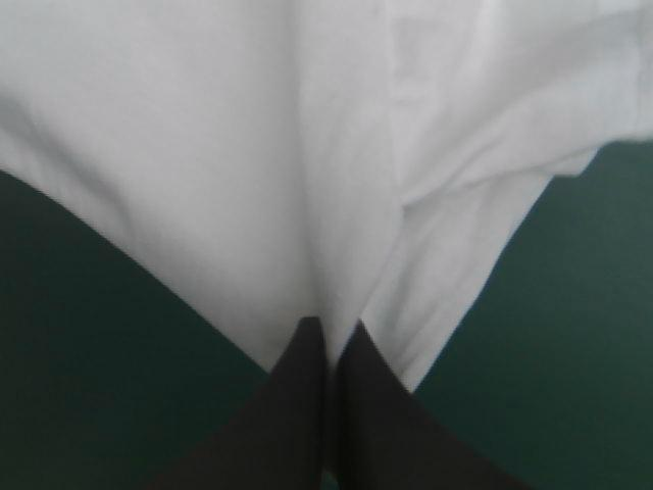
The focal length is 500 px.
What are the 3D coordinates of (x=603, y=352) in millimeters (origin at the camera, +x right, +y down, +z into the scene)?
(96, 46, 177)

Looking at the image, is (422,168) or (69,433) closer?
(422,168)

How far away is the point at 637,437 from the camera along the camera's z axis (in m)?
0.182

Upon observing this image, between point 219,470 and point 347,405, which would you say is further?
point 347,405

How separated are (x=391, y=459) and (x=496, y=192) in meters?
0.105

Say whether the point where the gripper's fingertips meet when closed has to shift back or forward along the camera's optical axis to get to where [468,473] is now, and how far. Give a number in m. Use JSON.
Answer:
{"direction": "back", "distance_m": 0.060}

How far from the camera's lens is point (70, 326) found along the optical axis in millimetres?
202

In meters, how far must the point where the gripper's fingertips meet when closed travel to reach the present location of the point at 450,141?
0.068

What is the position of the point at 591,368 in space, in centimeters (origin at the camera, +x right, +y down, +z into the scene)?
(9.3, 5.2, 17.9)

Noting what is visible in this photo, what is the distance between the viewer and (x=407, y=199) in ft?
0.469

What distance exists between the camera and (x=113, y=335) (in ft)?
0.659

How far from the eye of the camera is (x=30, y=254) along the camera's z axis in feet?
0.648

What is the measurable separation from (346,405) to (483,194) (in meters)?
0.087

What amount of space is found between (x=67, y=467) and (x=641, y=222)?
0.817 feet

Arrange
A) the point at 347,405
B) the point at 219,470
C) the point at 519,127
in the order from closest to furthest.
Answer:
the point at 219,470 → the point at 347,405 → the point at 519,127

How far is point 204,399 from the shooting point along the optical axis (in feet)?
0.660

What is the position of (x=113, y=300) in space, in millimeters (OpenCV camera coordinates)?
(-82, 31, 197)

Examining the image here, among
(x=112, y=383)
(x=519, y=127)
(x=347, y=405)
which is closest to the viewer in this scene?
(x=347, y=405)

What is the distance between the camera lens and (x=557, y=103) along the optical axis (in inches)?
5.61

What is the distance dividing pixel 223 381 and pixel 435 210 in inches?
4.30

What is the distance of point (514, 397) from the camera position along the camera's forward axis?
0.615 feet

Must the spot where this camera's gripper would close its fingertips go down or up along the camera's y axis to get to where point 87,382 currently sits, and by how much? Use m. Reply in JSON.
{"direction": "down", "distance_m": 0.034}

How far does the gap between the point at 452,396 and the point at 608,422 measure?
2.15 inches

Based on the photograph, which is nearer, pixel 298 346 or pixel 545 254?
pixel 298 346

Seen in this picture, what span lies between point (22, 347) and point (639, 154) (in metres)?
0.238

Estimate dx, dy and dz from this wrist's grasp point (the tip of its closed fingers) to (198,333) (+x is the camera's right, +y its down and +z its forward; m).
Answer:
(-0.050, 0.011, 0.072)

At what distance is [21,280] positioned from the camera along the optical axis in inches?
7.88
